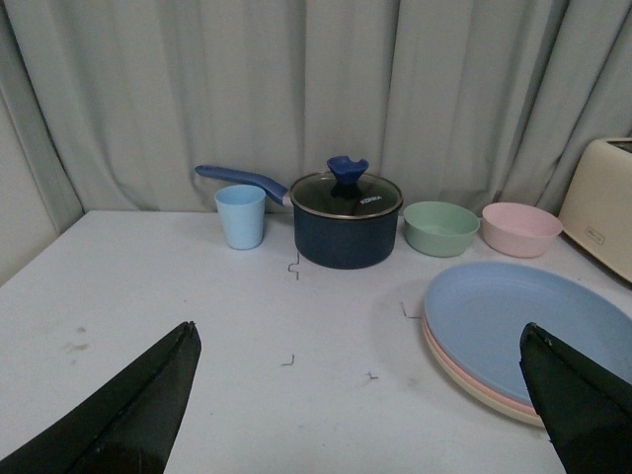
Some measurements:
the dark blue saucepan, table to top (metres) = 0.131
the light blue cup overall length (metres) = 0.103
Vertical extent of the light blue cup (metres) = 0.082
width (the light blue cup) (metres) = 0.063
